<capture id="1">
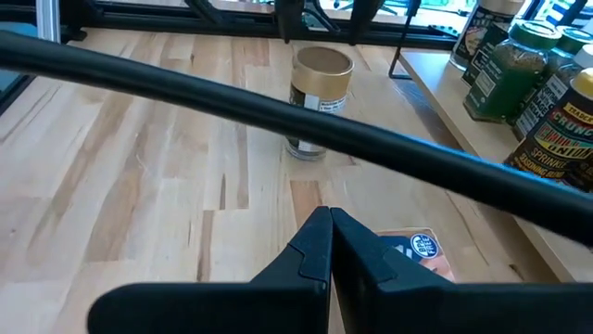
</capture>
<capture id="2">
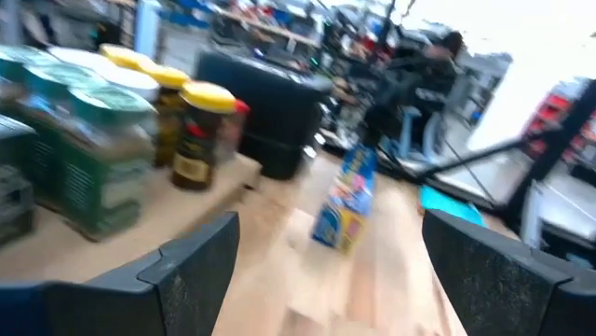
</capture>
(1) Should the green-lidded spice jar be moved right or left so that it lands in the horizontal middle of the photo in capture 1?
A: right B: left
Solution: B
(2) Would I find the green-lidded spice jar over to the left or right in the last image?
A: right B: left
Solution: B
